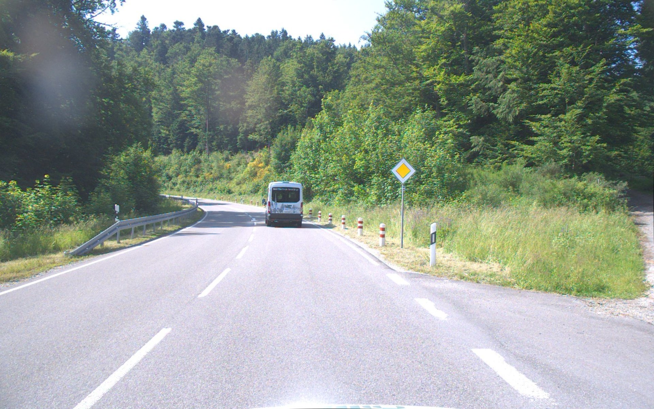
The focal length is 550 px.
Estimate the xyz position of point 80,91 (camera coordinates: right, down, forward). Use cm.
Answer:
(-1955, -811, 4265)

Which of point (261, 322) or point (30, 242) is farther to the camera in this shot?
point (30, 242)

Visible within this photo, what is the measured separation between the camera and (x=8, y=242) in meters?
14.7

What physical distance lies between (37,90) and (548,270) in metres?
41.7

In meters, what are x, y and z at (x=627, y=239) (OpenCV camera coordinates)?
(9.54, 1.18, 17.77)

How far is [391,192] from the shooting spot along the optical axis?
111 feet

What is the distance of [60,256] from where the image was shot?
1503 centimetres

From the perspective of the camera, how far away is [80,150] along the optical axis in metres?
43.6

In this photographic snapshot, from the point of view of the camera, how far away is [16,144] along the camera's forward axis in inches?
1431

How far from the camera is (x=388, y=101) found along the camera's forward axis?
59.8 m

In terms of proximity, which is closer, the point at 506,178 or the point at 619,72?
the point at 506,178

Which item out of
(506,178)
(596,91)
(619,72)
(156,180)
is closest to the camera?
(506,178)

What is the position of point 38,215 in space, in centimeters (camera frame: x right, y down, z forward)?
(-1087, 50, 2034)

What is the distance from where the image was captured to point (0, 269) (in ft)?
41.0

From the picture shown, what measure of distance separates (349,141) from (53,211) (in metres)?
26.4

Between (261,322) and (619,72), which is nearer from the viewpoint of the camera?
(261,322)

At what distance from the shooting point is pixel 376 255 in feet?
50.2

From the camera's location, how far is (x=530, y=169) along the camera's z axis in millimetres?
34167

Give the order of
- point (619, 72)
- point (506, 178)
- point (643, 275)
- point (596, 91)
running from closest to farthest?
point (643, 275)
point (506, 178)
point (596, 91)
point (619, 72)

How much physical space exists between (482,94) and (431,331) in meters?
43.0

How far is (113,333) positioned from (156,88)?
5462 cm

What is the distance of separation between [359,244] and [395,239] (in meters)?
3.40

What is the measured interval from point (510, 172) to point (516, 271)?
17810 mm
